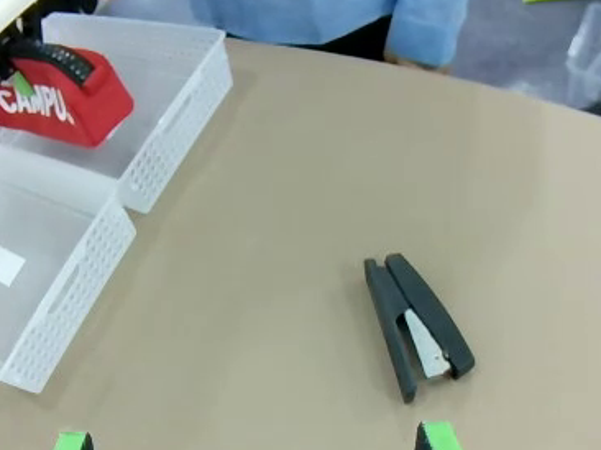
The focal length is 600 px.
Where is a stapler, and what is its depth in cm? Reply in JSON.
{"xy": [408, 309], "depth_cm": 46.5}
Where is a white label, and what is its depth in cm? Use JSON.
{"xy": [4, 268], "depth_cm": 63.4}
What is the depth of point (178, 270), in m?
0.57
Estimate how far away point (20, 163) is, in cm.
61.9
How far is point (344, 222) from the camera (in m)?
0.55
